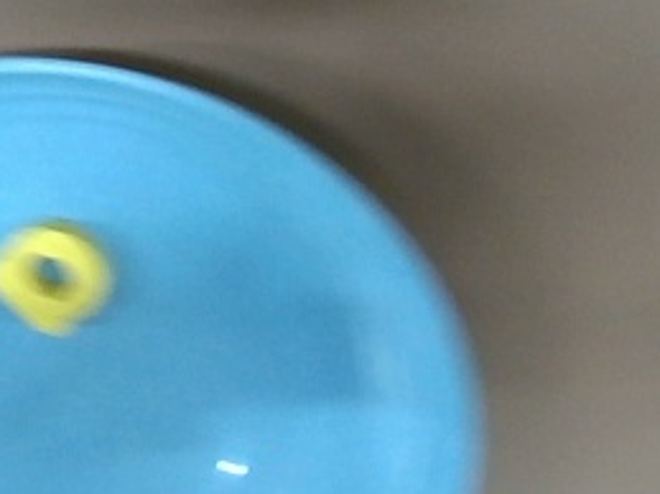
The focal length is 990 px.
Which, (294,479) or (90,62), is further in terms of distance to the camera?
(294,479)

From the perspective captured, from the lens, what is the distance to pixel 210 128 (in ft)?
0.692

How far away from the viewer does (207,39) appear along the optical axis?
8.49 inches

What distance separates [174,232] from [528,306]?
89 mm

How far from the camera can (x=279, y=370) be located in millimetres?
248

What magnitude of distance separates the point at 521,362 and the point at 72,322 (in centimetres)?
11.3

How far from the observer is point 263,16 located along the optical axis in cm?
21.4

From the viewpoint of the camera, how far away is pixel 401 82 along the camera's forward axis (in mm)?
222

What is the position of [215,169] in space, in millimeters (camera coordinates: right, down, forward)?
(-26, -18, 221)

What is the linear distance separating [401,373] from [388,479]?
32mm

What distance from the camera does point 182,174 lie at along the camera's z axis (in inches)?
8.74

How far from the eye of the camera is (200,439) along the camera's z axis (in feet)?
0.843

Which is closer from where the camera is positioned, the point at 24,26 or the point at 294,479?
the point at 24,26

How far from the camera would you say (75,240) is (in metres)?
0.224

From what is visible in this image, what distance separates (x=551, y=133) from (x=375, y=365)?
69mm

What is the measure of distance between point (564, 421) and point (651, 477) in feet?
0.102

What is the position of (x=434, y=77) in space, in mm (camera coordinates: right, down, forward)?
(23, -38, 222)

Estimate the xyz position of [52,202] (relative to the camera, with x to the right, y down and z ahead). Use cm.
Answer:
(-6.5, -1.0, 22.6)

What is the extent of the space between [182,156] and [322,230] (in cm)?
3.6

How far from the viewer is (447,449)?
24.2 cm

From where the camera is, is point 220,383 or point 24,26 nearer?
point 24,26
